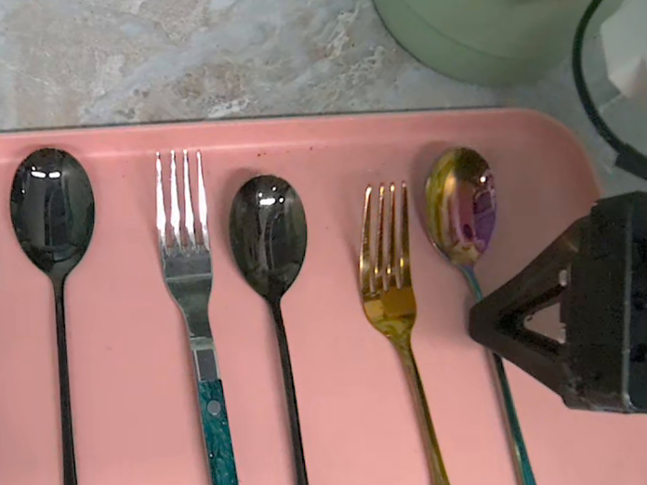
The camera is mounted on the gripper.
Find the distance between pixel <384, 176> and the camera.
~35.7 cm.
What distance separates pixel <531, 431> from the camera?
~31.7 cm.
When you look at this picture and think about how far things are from the camera, which would you say is nearer, pixel <223, 140> or pixel <52, 435>?
Pixel <52, 435>.
What is the distance between the camera and pixel <248, 37>?
~37.5 cm.
Along the viewing direction, how far away is pixel <423, 199>?
~35.8 cm.
Is pixel <517, 229> more than 17 cm from where the picture was taken? Answer yes or no.
Yes.
